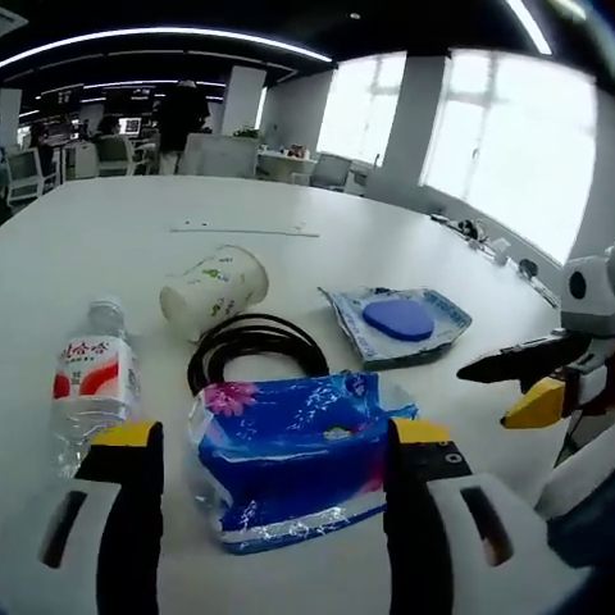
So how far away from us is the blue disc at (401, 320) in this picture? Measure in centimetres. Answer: 29.6
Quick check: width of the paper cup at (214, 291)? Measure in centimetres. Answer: 5.4
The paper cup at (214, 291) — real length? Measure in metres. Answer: 0.097
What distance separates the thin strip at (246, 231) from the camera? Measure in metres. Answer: 0.479
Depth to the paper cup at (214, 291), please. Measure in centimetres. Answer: 21.4
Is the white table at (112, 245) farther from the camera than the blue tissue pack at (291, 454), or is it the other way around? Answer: white table
